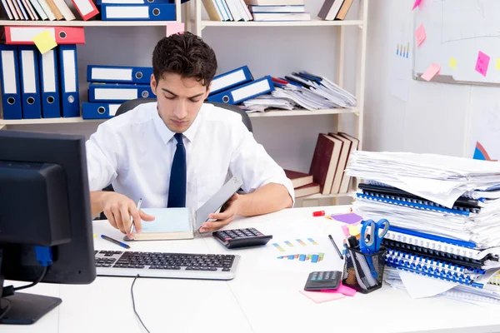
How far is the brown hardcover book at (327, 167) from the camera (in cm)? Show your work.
Endpoints: (334, 137), (319, 192)
Real span ≈ 29.7 cm
Span in pixels = √((334 − 319)² + (192 − 137)²) = 57 px
Focal length ≈ 590 px
Distance from the camera = focal length × real span ÷ span in pixels = 590 × 29.7 ÷ 57 = 307.4 cm
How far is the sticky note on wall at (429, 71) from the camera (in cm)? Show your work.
Endpoints: (438, 64), (424, 80)
Real span ≈ 9.3 cm
Span in pixels = √((438 − 424)² + (80 − 64)²) = 21 px
Distance from the camera = focal length × real span ÷ span in pixels = 590 × 9.3 ÷ 21 = 261.3 cm
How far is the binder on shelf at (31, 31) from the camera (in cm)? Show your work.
Endpoints: (4, 35), (84, 35)
Real span ≈ 34.3 cm
Span in pixels = 84 − 4 = 80 px
Distance from the camera = focal length × real span ÷ span in pixels = 590 × 34.3 ÷ 80 = 253.0 cm
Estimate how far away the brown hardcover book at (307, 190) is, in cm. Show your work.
Endpoints: (294, 193), (320, 187)
Real span ≈ 13.7 cm
Span in pixels = √((320 − 294)² + (193 − 187)²) = 27 px
Distance from the camera = focal length × real span ÷ span in pixels = 590 × 13.7 ÷ 27 = 299.4 cm
